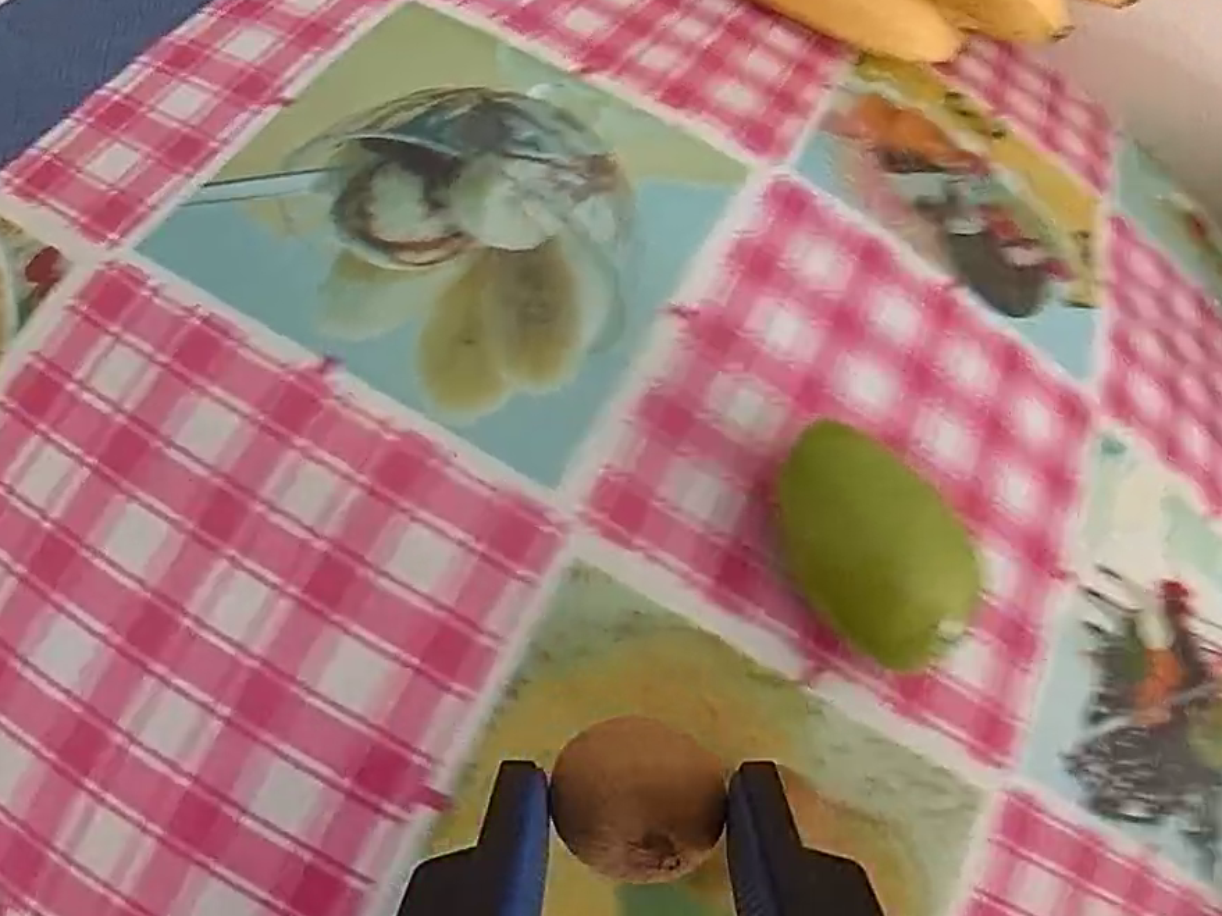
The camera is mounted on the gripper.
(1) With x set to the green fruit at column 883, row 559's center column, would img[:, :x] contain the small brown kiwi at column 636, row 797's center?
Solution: yes
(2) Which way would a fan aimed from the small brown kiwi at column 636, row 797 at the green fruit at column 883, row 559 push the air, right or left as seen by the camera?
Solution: right
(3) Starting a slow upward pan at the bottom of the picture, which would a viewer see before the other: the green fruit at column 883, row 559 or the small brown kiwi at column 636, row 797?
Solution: the small brown kiwi
